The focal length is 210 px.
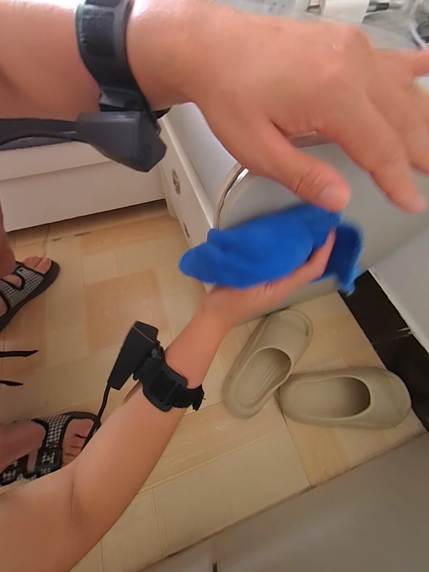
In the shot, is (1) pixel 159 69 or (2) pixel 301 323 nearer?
(1) pixel 159 69

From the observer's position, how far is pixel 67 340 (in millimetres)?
525

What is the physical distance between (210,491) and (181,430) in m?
0.114

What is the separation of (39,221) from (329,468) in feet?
2.986

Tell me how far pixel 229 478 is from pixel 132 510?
18.8 centimetres

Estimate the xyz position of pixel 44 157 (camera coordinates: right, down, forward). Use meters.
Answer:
(-0.362, -0.274, 0.444)

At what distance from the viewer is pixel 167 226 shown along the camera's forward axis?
2.289 ft

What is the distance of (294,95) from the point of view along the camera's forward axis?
0.101 m

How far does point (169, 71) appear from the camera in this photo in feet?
0.403

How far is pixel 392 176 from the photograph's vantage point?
11.5 centimetres

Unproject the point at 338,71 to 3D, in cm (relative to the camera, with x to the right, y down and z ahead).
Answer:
(5.6, -9.6, 9.4)

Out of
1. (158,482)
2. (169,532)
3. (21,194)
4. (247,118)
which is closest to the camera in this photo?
(247,118)

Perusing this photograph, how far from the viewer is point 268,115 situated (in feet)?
0.352

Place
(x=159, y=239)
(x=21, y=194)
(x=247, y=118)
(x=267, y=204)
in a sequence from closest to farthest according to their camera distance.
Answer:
(x=247, y=118) → (x=267, y=204) → (x=21, y=194) → (x=159, y=239)

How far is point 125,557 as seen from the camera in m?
0.354

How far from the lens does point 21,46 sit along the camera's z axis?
159 mm

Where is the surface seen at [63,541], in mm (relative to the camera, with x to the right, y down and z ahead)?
(-112, 191, 155)

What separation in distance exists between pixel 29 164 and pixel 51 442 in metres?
0.558

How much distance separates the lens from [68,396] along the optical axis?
1.516 ft

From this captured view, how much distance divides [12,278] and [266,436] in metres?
0.707

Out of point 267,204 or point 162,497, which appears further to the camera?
point 162,497

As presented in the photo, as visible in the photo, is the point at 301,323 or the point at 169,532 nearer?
the point at 169,532

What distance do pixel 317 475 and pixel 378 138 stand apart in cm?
56.8
